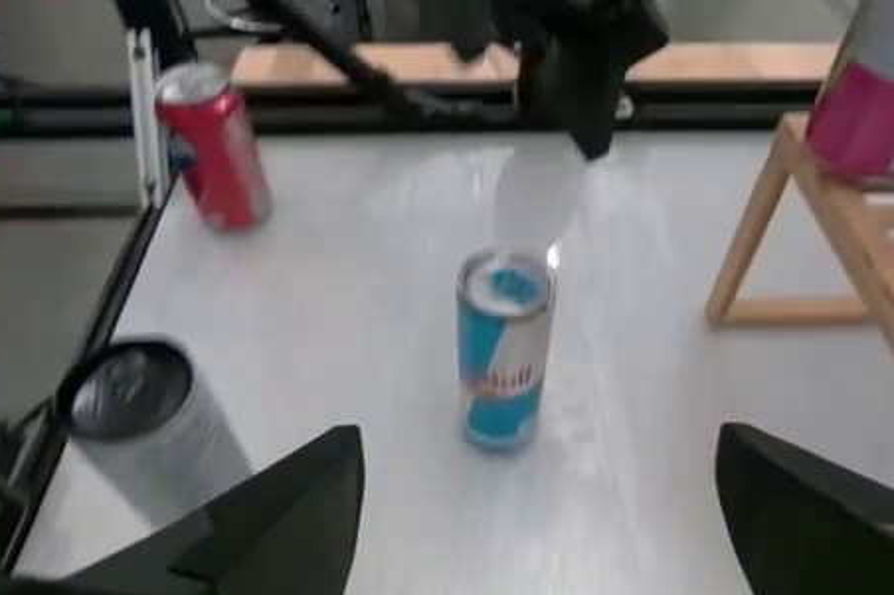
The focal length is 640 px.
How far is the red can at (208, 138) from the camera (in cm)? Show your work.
Physical size: about 12.8 cm
Edges: (187, 65), (236, 229)
Size in the image = sqrt((236 - 187)^2 + (229 - 65)^2) = 171 px
Depth = focal length * physical size / size in the image = 640 * 12.8 / 171 = 47.9 cm
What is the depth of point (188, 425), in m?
0.261
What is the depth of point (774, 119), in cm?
65.5
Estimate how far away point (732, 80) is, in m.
0.697
